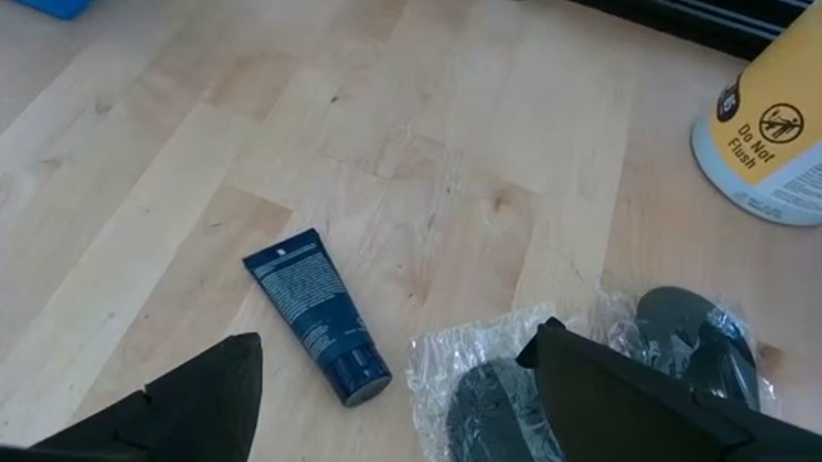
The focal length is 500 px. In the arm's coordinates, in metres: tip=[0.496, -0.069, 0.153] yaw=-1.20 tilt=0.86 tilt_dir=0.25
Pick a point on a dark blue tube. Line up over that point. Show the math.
Dark blue tube: pixel (316, 316)
Going straight down, the gripper lands at: (331, 443)
Offset right in the picture ≈ -0.011 m
Offset up in the picture ≈ 0.058 m
Picture right, in the arm's axes = (cos(yaw), sin(yaw)) = (cos(-1.20), sin(-1.20)) = (0.362, -0.932)
Picture up, in the arm's axes = (-sin(yaw), cos(yaw)) = (0.932, 0.362)
Move = offset right × picture right + offset up × picture up = -0.011 × (0.362, -0.932) + 0.058 × (0.932, 0.362) = (0.050, 0.031) m
New position = tip + move = (0.496, -0.069) + (0.050, 0.031) = (0.546, -0.038) m
Distance to move = √(0.050² + 0.031²) = 0.059 m
Already lined up (within 0.02 m)? 0.059 ≥ 0.02, so no
